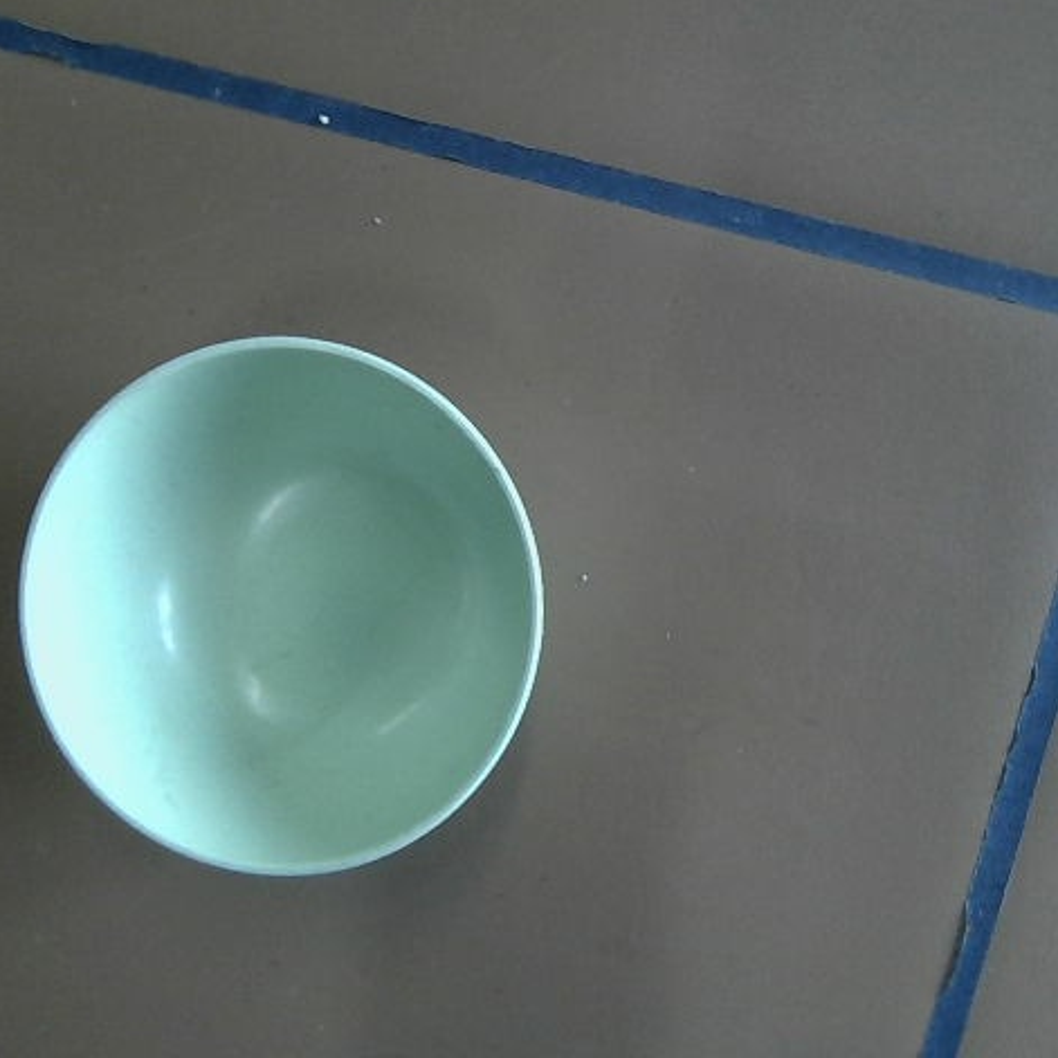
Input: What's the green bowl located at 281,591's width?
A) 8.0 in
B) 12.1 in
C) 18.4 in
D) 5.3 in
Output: D)
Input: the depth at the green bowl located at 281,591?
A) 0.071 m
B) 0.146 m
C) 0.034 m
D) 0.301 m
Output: D)
